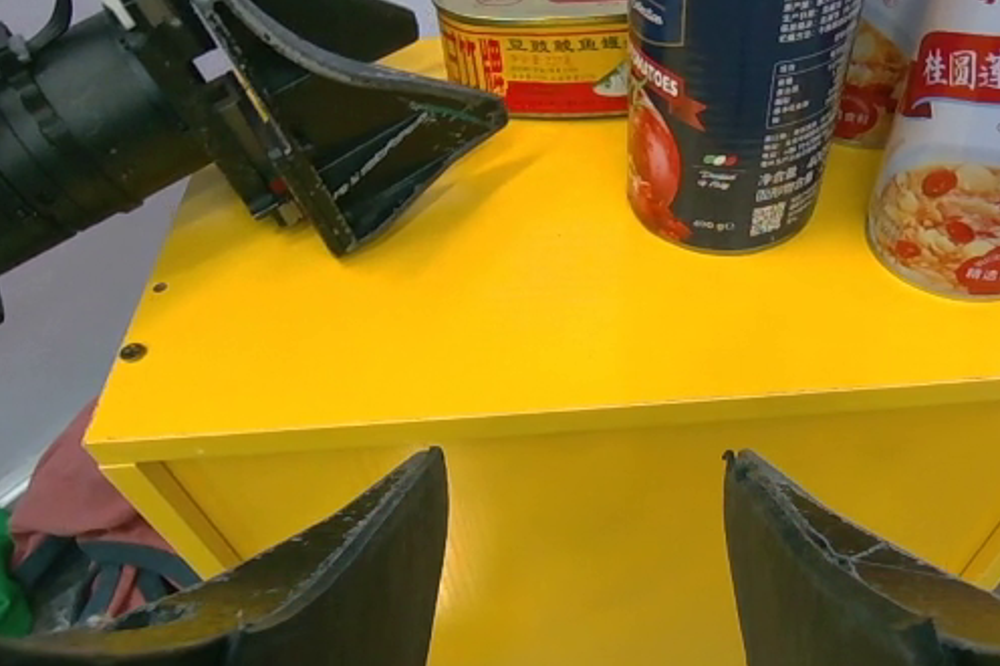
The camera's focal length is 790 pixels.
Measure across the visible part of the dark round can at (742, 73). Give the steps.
Physical span ≈ 6.5 cm
Opposite edges: (634, 73), (843, 73)
Span in pixels = 843 - 634 = 209 px
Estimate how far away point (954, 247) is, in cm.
25.0
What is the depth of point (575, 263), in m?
0.283
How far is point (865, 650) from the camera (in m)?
0.072
